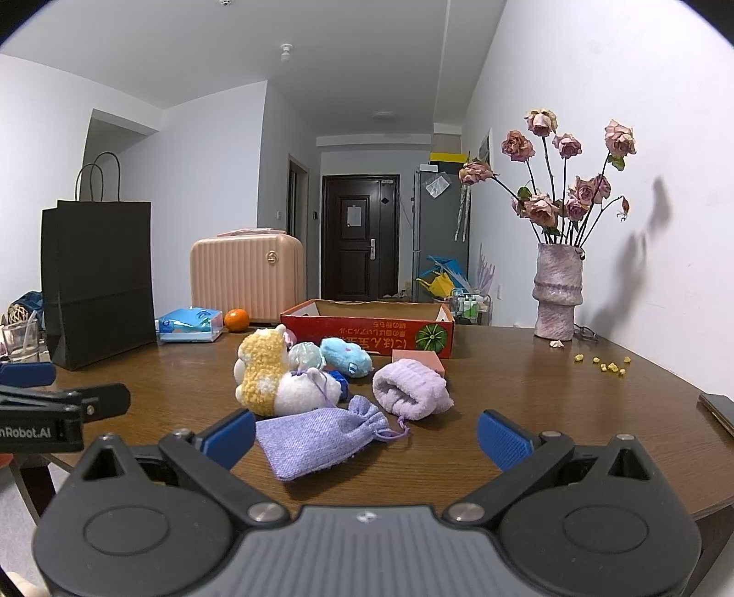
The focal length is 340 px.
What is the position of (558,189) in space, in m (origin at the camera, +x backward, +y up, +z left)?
(-1.108, 0.556, -0.746)

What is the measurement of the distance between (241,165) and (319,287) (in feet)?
8.24

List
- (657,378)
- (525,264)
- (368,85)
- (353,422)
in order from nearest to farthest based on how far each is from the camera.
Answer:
1. (353,422)
2. (657,378)
3. (525,264)
4. (368,85)

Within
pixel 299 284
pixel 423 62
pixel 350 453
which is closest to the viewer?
pixel 350 453

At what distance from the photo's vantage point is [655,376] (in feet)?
1.61

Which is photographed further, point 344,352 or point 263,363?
point 344,352

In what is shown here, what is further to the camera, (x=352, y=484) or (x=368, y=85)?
(x=368, y=85)

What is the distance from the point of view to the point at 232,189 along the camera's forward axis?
2.85 meters

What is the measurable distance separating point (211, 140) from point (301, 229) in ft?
5.82

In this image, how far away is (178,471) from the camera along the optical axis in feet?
0.23

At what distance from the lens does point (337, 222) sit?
16.407ft

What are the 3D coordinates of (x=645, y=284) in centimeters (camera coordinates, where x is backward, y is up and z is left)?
(-61.4, 11.3, -66.7)

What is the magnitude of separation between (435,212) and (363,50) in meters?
1.72

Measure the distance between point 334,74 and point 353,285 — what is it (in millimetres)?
3172

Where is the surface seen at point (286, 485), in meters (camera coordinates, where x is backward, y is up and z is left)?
(-0.263, -0.130, 0.069)

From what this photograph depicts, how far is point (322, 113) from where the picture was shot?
11.753 feet

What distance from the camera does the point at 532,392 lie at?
459 millimetres

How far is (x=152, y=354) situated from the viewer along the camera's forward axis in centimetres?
59.6

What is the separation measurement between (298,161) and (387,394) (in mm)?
4196

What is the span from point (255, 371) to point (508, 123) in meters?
2.05

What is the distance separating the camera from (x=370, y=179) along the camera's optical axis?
4.82 m

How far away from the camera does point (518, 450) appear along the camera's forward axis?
0.319 ft

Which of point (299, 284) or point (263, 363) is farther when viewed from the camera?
point (299, 284)
